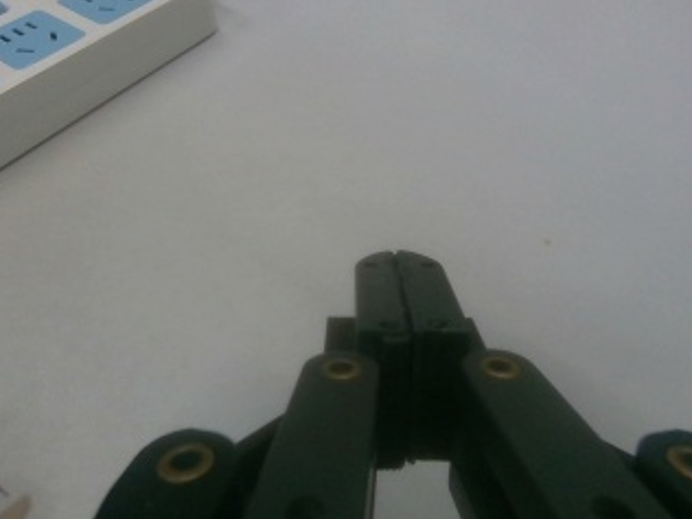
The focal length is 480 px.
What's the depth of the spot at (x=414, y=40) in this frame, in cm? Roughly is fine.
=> 26 cm
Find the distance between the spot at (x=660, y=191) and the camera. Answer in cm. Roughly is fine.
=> 21 cm
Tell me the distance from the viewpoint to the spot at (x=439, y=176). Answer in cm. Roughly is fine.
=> 21 cm
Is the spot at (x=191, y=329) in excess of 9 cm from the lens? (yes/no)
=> yes
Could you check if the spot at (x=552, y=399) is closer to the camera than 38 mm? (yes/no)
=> no
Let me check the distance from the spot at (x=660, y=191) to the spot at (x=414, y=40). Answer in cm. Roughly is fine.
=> 15 cm
